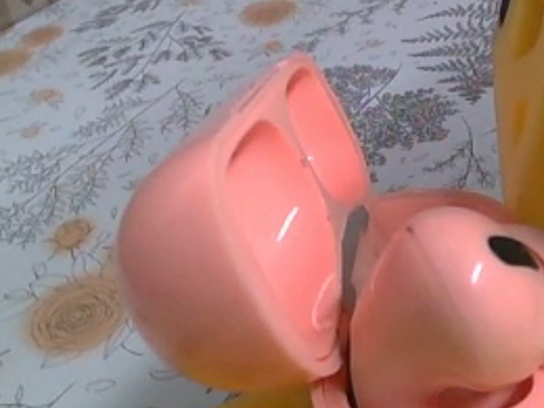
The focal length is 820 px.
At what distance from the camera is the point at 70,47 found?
22.86 inches

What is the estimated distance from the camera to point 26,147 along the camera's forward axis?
486 millimetres

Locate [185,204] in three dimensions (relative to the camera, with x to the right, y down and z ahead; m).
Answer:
(-0.007, 0.000, 0.068)

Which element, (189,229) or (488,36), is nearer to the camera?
(189,229)

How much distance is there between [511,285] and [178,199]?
0.03 meters

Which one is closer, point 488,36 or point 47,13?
point 488,36

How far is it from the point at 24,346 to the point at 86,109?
18.5cm

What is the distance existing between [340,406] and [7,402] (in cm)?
29.4

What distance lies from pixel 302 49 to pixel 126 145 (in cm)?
13.1

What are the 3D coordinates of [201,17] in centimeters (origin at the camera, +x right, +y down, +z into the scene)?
(-4.9, -13.3, 58.6)

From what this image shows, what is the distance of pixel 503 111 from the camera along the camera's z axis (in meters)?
0.10

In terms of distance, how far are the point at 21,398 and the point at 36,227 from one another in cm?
10.7

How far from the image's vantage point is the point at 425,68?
48.1 cm

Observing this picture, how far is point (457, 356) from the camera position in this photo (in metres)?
0.06

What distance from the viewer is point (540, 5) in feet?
0.31

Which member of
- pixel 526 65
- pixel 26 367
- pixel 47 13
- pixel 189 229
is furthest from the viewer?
pixel 47 13

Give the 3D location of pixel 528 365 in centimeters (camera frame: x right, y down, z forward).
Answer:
(2.0, 1.3, 6.4)

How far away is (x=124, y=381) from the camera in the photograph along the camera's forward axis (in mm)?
336

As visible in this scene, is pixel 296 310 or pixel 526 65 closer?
pixel 296 310

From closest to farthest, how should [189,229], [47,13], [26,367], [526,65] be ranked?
[189,229], [526,65], [26,367], [47,13]

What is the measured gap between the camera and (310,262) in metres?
0.07

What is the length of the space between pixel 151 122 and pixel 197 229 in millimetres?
425

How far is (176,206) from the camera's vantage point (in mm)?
68
